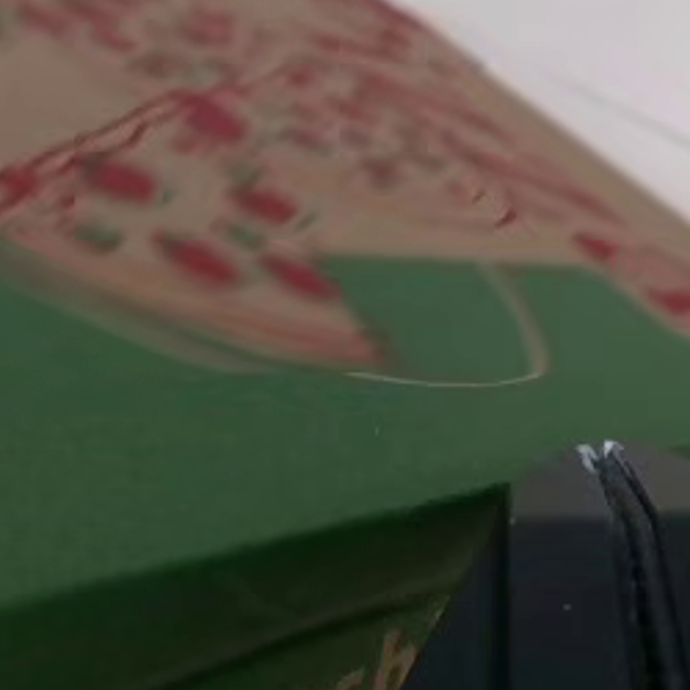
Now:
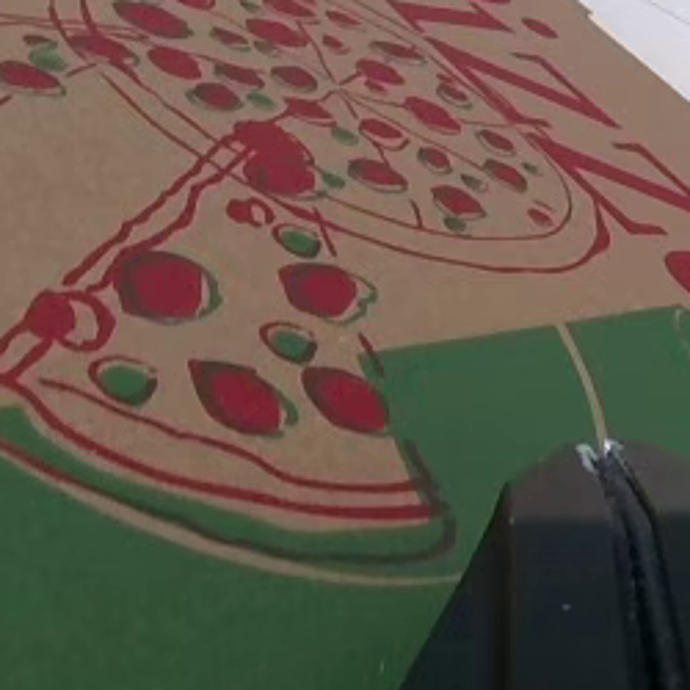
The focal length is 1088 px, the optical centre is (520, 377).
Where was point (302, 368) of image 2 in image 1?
moved
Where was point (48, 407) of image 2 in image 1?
moved
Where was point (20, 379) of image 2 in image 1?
moved
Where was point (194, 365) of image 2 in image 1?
moved
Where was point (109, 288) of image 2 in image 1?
moved
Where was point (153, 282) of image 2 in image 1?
moved
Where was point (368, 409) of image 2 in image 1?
moved
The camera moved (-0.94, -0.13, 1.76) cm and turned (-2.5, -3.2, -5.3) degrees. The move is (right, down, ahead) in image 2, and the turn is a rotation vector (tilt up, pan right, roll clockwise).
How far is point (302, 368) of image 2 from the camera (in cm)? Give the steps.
Same point in image 1: it moved, so can't triangulate
Estimated depth ≈ 11.1 cm
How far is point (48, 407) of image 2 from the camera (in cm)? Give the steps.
Same point in image 1: it moved, so can't triangulate
Estimated depth ≈ 9.3 cm
